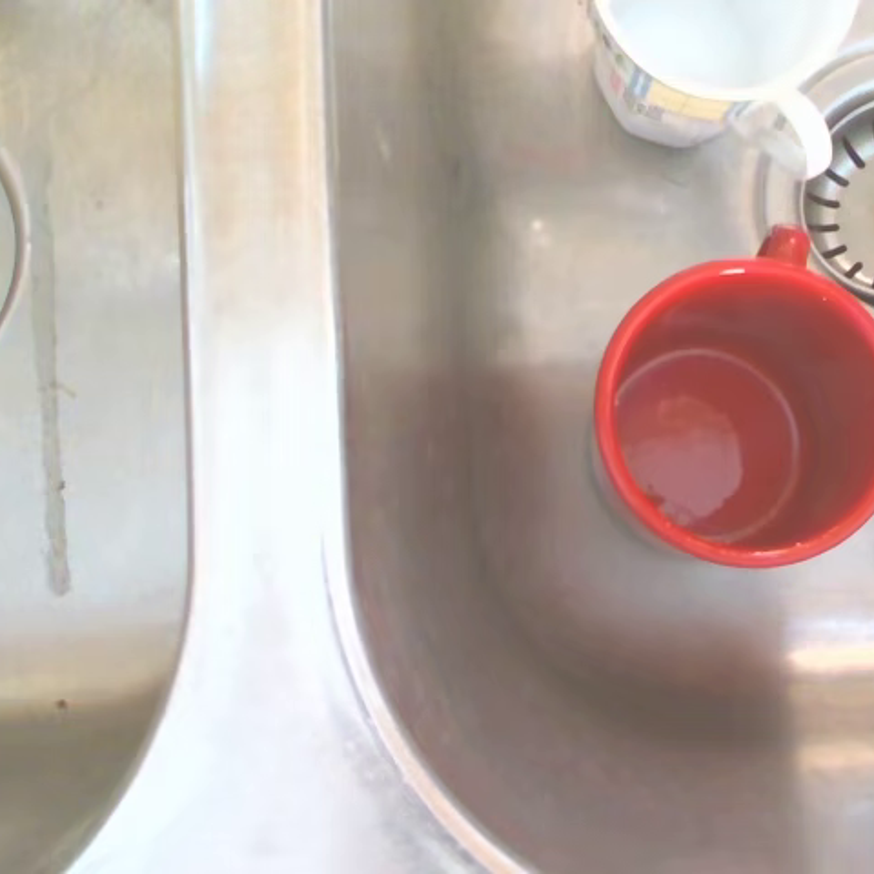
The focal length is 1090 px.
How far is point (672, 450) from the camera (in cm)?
40.0
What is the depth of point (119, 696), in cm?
39.2
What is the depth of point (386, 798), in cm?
19.6
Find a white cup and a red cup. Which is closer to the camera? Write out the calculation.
White cup: at (676, 95), depth ≈ 33.4 cm
Red cup: at (752, 399), depth ≈ 40.2 cm
Depths: 33.4 < 40.2
Answer: white cup
